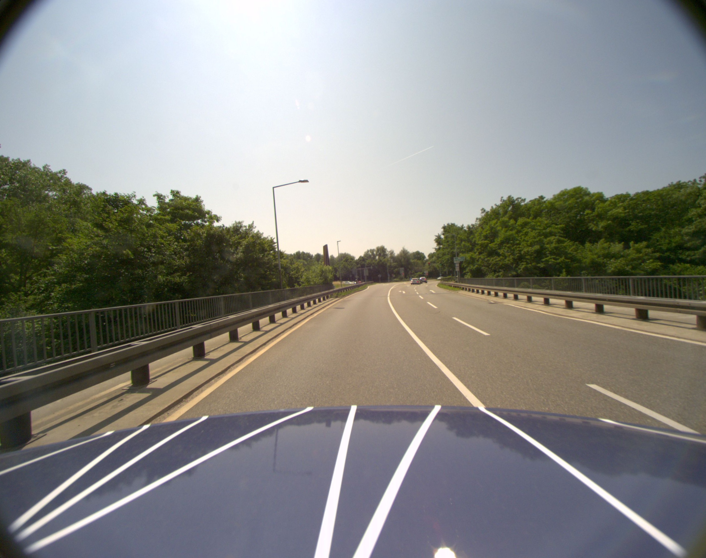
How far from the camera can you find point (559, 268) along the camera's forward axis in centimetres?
2935

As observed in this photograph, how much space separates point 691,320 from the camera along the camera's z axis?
21.4ft

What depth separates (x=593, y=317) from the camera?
795 centimetres

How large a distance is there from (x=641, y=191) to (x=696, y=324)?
198 ft

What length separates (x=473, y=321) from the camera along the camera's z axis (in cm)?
842

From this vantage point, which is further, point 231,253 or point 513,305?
point 231,253

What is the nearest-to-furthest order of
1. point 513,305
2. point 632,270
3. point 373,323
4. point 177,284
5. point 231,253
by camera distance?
point 373,323, point 513,305, point 177,284, point 231,253, point 632,270

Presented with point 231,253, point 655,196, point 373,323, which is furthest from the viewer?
point 655,196

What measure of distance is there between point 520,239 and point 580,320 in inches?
1190

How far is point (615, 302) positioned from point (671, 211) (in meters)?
59.8

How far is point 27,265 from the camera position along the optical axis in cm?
2031

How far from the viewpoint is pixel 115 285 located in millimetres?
12379

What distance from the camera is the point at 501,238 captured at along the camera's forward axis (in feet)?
114

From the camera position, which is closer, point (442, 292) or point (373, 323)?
point (373, 323)

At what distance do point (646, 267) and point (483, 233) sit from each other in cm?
1875

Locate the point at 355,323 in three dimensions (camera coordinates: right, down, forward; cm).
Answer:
(4, 144, 865)

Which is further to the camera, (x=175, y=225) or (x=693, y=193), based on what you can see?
(x=693, y=193)

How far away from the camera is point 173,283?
13.5 metres

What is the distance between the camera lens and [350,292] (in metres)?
25.9

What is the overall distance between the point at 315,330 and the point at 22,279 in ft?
112

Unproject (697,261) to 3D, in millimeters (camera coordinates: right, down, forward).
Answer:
(51157, -3023, 36981)

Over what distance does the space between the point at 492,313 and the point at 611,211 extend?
153 ft

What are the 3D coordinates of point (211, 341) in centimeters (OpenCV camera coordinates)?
(-279, 116, 483)
